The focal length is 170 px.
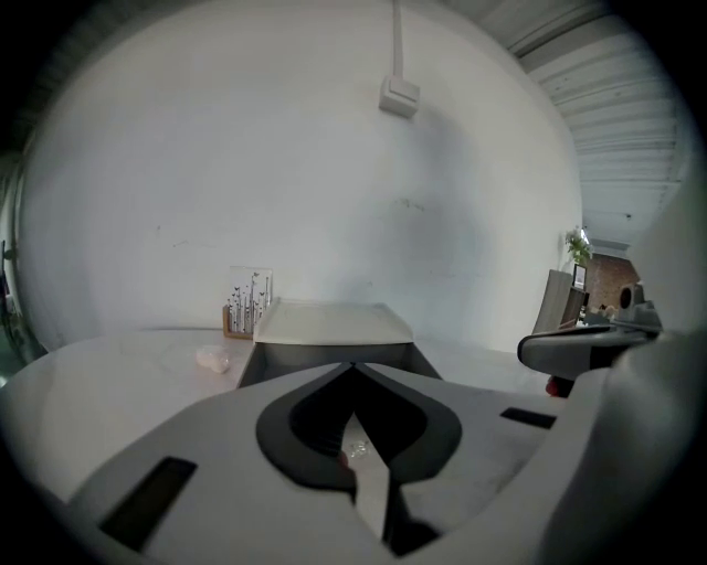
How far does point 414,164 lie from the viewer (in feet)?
1.076

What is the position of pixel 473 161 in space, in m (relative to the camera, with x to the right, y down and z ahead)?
(0.344, -0.347, 0.356)

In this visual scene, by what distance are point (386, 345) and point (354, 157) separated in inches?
14.47

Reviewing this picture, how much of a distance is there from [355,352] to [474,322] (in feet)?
1.503

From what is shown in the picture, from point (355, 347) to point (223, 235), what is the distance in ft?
1.072

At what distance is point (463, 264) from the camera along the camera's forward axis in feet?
1.359

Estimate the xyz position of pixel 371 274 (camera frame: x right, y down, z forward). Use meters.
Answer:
(0.040, -0.017, 0.363)

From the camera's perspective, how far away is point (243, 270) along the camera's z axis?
30.1 cm

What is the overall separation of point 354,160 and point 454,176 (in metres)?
0.270

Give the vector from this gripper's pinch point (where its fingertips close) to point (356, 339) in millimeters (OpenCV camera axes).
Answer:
(-4, 31, 128)

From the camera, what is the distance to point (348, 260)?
346mm

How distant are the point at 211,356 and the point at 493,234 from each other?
728 mm

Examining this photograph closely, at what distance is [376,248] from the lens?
0.353 meters

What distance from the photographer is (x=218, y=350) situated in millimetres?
198

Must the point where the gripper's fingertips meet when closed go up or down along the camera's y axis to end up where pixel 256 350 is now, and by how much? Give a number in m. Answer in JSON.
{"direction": "down", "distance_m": 0.036}

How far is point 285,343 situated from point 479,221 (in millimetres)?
560

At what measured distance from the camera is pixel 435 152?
13.00 inches

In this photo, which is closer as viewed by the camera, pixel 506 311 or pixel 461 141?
pixel 461 141

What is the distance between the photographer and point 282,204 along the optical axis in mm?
294

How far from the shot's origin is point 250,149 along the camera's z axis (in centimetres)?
25.1

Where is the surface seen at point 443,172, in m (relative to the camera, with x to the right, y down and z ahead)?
(0.227, -0.276, 0.346)

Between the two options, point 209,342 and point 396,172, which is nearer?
point 209,342

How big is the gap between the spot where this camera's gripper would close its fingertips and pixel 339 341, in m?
0.127

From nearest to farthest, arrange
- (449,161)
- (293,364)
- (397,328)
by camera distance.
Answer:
(293,364) < (397,328) < (449,161)

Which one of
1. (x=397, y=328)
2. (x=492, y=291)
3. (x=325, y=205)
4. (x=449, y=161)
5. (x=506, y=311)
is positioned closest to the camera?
(x=397, y=328)

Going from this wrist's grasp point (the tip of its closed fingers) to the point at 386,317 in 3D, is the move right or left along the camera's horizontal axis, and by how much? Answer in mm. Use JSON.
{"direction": "right", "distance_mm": 57}

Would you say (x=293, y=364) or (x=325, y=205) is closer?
(x=293, y=364)
